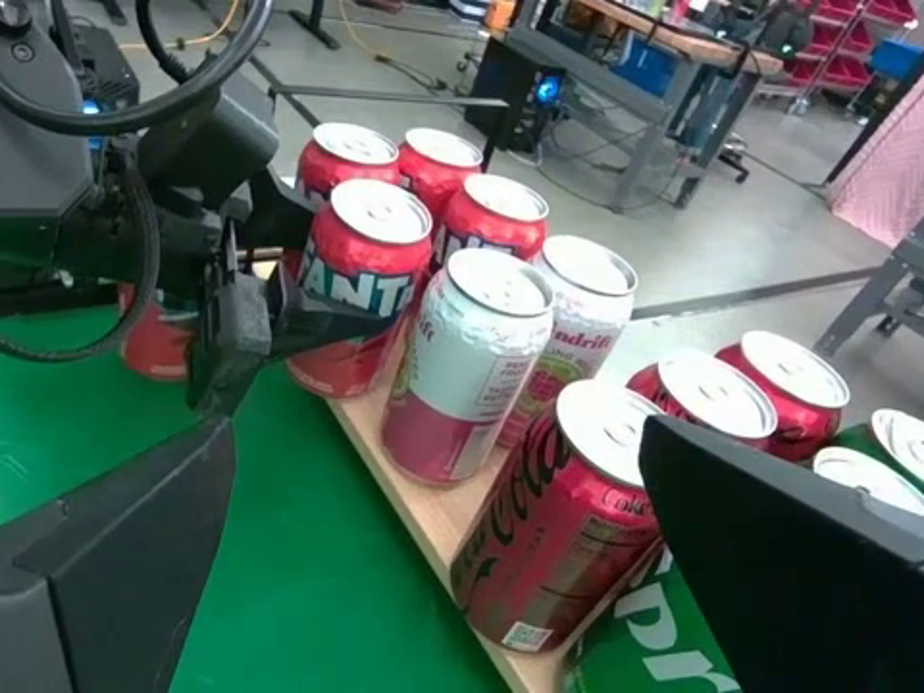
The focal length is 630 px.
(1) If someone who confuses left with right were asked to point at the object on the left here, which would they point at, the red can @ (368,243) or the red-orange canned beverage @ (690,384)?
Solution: the red-orange canned beverage
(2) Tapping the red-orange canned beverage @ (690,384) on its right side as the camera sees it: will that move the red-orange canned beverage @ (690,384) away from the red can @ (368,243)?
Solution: no
